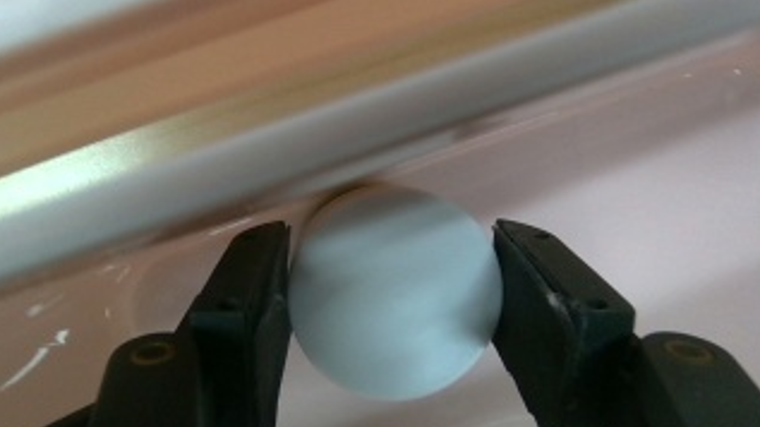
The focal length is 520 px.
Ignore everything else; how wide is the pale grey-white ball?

About 1.5 inches.

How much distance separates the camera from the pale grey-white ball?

About 3.6 inches.

